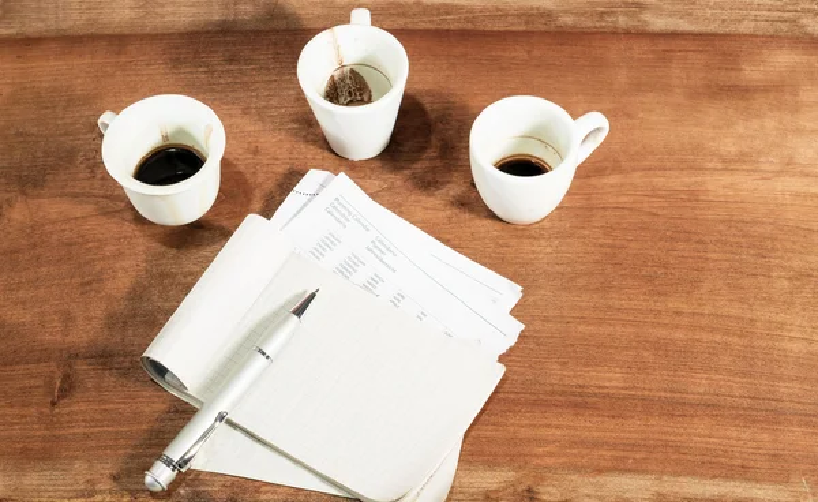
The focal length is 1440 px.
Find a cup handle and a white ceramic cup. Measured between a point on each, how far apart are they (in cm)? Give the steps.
Cup handle: at (591, 133), depth ≈ 80.4 cm
White ceramic cup: at (374, 70), depth ≈ 82.6 cm
Offset across the image ≈ 12.7 cm
Depth offset = 82.6 − 80.4 = 2.2 cm
Straight-line distance = √(offset across the image² + depth offset²) = √(12.7² + 2.2²) = 12.9 cm
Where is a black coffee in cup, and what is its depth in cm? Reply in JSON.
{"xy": [169, 165], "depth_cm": 80.3}
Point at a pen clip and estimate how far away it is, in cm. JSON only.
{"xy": [199, 442], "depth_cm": 72.3}
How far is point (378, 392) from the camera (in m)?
0.750
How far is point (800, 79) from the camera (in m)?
0.863
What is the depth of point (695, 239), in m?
0.804
